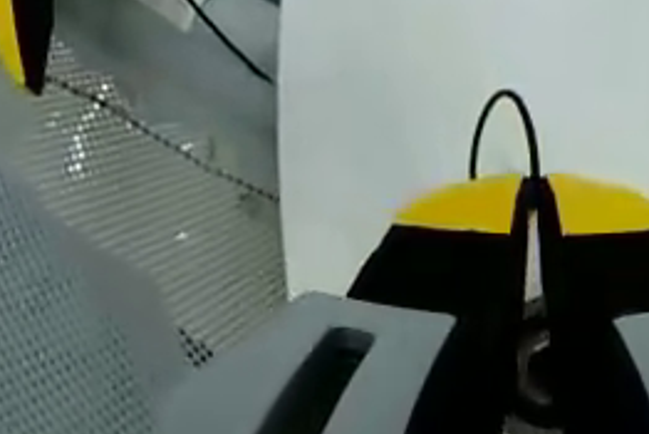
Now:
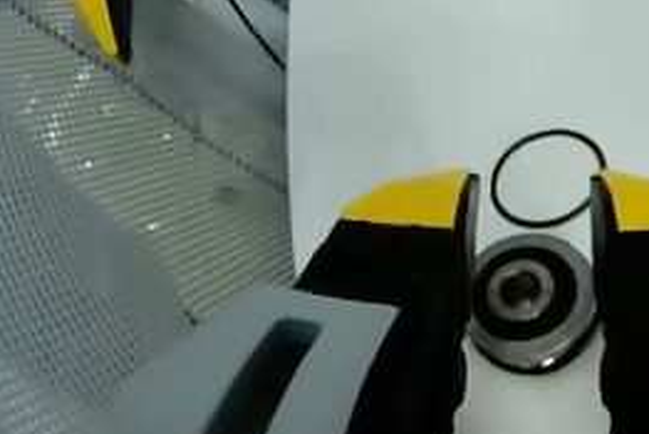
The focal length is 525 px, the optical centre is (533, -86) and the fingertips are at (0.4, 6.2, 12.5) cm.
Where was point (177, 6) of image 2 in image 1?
[149, 23]
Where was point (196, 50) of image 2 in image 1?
[173, 70]
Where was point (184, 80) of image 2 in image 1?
[163, 107]
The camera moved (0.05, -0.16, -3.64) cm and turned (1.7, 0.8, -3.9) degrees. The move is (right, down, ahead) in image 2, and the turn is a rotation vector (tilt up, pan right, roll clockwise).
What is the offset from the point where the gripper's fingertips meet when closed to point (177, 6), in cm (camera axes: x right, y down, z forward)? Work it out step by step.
Same point in image 1: (149, 23)
Lens distortion: too large to triangulate
Estimated depth ≈ 25.1 cm
Right of the camera ≈ -20.8 cm
Down from the camera ≈ 5.3 cm
Offset = (right, down, depth) - fingertips = (-20.8, 5.3, 25.1) - (0.4, 6.2, 12.5) = (-21.2, -0.9, 12.6) cm
Is that point where the fingertips would close? no
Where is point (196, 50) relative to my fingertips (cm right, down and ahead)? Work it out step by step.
Same point in image 1: (173, 70)
Lens distortion: too large to triangulate
Estimated depth ≈ 24.0 cm
Right of the camera ≈ -18.6 cm
Down from the camera ≈ 7.5 cm
Offset = (right, down, depth) - fingertips = (-18.6, 7.5, 24.0) - (0.4, 6.2, 12.5) = (-19.0, 1.3, 11.5) cm
Is that point where the fingertips would close? no
